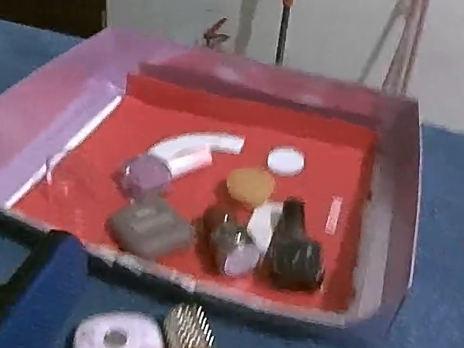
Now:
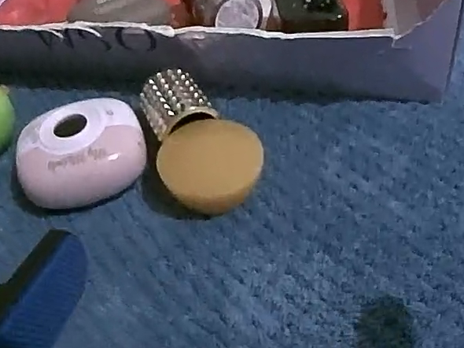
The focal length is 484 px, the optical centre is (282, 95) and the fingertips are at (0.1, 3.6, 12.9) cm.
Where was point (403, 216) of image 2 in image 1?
out of view
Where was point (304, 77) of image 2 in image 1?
[281, 322]
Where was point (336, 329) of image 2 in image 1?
out of view
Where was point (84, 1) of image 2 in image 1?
[125, 203]
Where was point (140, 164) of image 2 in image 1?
out of view
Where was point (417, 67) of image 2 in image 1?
[360, 335]
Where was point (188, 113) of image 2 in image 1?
out of view
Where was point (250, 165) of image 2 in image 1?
out of view
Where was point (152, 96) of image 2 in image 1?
[174, 326]
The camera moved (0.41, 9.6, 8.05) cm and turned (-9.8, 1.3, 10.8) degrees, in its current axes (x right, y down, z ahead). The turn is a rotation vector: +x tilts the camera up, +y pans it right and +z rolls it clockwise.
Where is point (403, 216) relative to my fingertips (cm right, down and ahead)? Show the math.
Same point in image 1: out of view, so can't triangulate
Depth by eye: about 16.3 cm
Right of the camera: about 4.3 cm
Down from the camera: about 4.3 cm
From the fingertips = (right, down, depth) - fingertips = (4.3, 4.3, 16.3) - (0.1, 3.6, 12.9) = (4.2, 0.7, 3.4) cm
Is that point where the fingertips would close? no
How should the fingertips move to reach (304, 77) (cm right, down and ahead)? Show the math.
Same point in image 1: (281, 322)
Lens distortion: too large to triangulate
Depth by eye: about 20.6 cm
Right of the camera = (x - centre x) * depth / focal length = (304 - 282) * 20.6 / 484 = 0.9 cm
Down from the camera = (y - centre y) * depth / focal length = (77 - 95) * 20.6 / 484 = -0.8 cm
From the fingertips = (right, down, depth) - fingertips = (0.9, -0.8, 20.6) - (0.1, 3.6, 12.9) = (0.8, -4.4, 7.7) cm
Is that point where the fingertips would close? no
